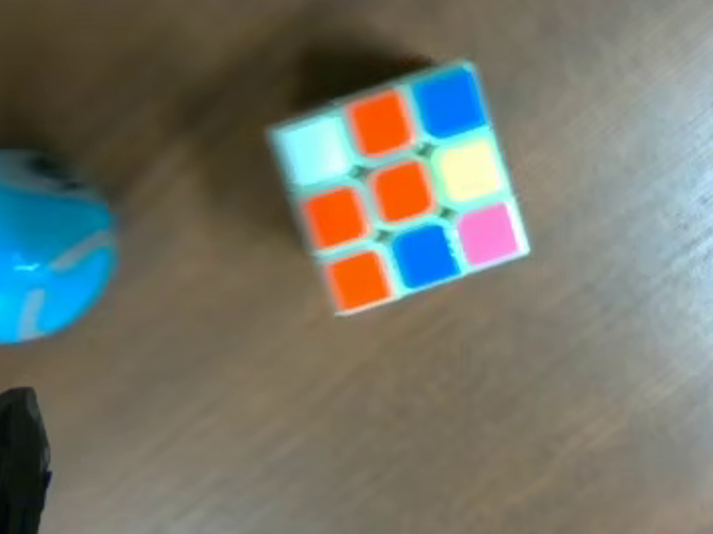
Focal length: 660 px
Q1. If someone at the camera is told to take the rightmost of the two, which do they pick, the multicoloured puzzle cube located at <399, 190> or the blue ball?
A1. The multicoloured puzzle cube

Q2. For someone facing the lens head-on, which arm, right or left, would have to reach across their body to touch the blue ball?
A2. Left

